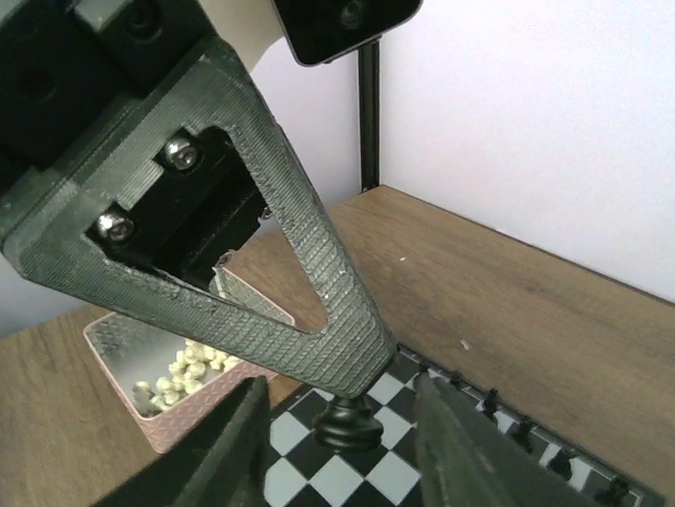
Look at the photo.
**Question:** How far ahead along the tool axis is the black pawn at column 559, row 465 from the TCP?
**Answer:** 0.15 m.

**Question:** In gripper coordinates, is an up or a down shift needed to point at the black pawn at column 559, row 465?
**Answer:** Down.

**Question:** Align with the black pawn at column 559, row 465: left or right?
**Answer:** Right.

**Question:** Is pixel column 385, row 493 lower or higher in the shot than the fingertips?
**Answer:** Lower.

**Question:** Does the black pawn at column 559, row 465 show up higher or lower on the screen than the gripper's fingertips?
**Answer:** Lower.

